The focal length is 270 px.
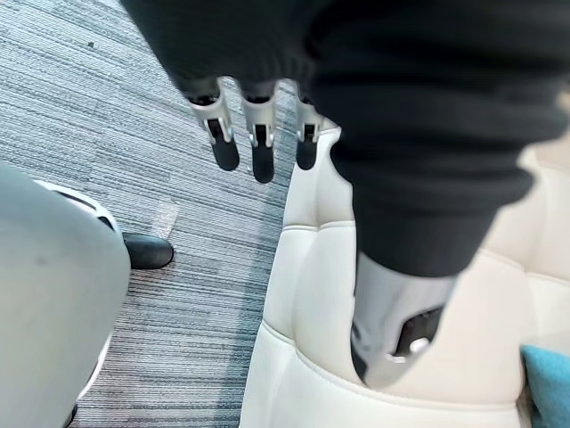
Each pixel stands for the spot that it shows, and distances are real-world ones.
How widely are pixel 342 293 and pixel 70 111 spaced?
59.1 centimetres

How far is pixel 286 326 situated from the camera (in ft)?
1.48

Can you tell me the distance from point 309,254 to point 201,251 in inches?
10.59

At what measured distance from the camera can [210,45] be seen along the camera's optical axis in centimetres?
6.7

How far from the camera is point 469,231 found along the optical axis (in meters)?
0.06

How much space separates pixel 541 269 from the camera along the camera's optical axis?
41.3 centimetres

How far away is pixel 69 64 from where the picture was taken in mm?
520

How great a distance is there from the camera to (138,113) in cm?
56.0

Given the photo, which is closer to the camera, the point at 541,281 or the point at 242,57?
the point at 242,57

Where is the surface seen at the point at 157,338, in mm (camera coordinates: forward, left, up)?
(541, 270, -237)

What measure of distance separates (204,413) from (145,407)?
4.55 inches

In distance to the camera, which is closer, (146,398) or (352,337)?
(352,337)

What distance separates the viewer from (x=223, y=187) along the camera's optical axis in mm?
619

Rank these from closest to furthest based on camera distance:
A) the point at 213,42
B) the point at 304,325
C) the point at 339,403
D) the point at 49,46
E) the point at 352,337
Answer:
the point at 213,42
the point at 352,337
the point at 339,403
the point at 304,325
the point at 49,46

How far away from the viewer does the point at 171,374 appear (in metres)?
0.55

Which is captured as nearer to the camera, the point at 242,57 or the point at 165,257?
the point at 242,57

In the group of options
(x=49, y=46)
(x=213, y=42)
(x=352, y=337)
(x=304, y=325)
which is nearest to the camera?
(x=213, y=42)

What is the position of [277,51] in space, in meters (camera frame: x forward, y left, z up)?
(0.064, 0.003, 0.039)

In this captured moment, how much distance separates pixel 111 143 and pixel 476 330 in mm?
678

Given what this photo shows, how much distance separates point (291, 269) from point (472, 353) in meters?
0.28

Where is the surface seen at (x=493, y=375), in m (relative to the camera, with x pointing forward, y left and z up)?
(0.334, -0.250, -0.194)

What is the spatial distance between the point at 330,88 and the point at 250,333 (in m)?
0.64

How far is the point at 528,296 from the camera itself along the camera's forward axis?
38.9cm
